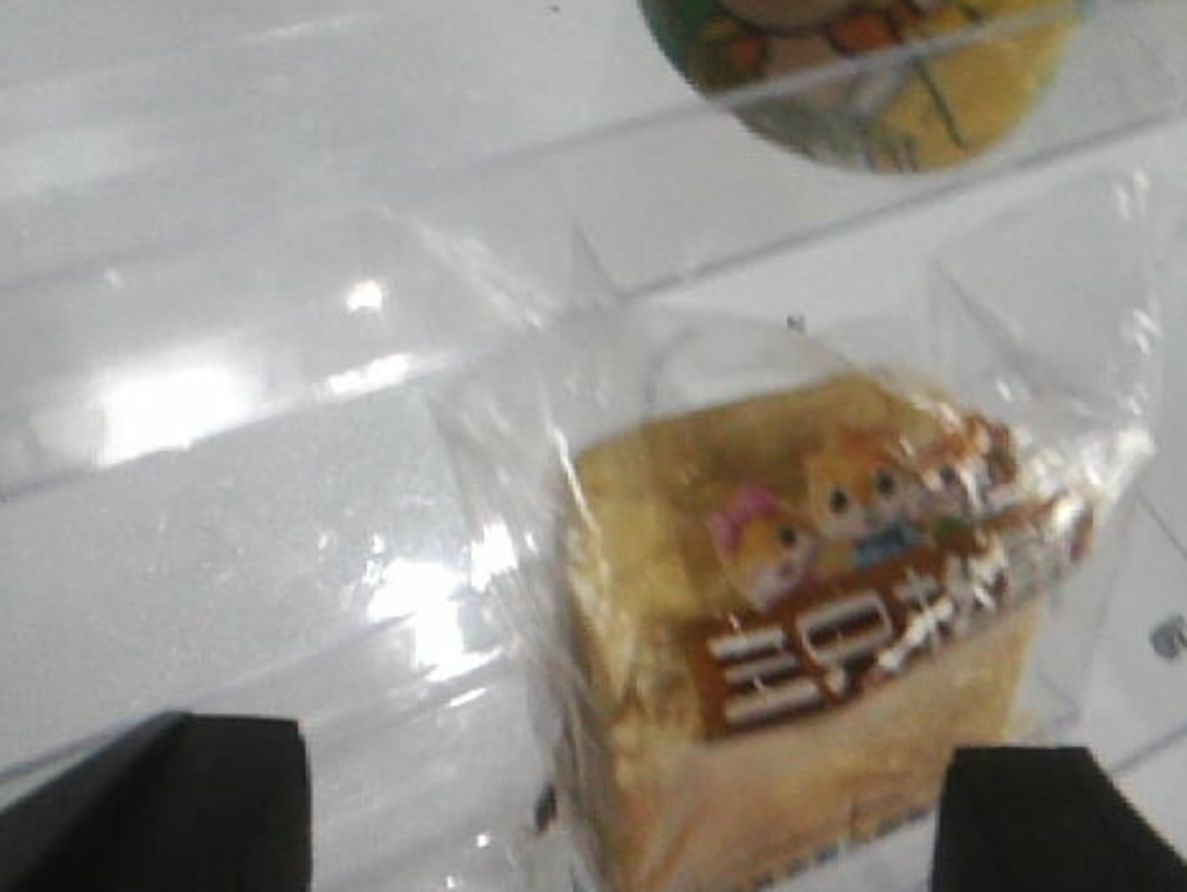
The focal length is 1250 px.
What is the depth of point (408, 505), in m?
0.358
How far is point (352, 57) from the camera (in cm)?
43.8
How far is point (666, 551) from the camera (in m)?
0.165
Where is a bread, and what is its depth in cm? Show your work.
Pixel: (806, 572)
Endpoints: (569, 718), (1056, 490)
Span in the image = √((1056 - 569)² + (718 - 490)²) = 538 px
True span ≈ 7.3 cm
Distance from the camera = focal length · true span / span in the image = 1250 · 7.3 / 538 = 17.0 cm
